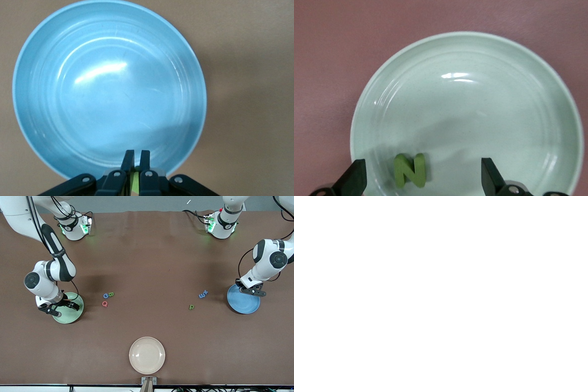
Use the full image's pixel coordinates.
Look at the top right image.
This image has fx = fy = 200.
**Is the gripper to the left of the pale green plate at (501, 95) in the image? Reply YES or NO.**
YES

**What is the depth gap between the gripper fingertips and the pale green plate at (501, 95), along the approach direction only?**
Around 0.024 metres to go.

